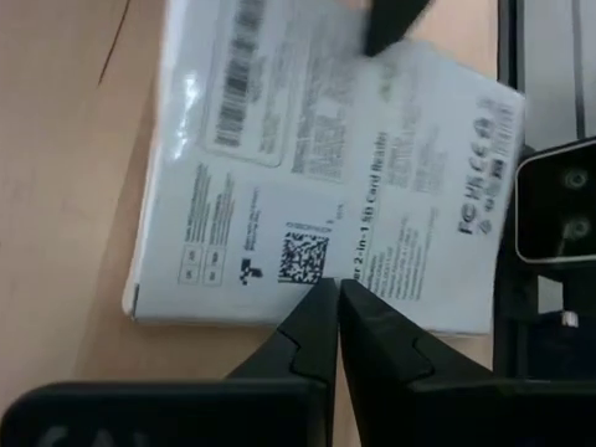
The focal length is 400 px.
Of the QR code at (303,257) and pixel (472,88), which has the smaller depth? Answer: The QR code at (303,257)
Of pixel (93,292) and pixel (323,231), which has the smaller depth? Answer: Pixel (93,292)
Of pixel (132,227) and pixel (488,114), which has the smaller depth? Answer: Pixel (132,227)
Need depth of pixel (119,194) from the camera. Answer: ~8.2 centimetres
From the camera, how far is pixel (277,284)? Answer: ~9.4 centimetres
Distance, pixel (472,88) to the QR code at (303,257)? Answer: ~7.6 centimetres
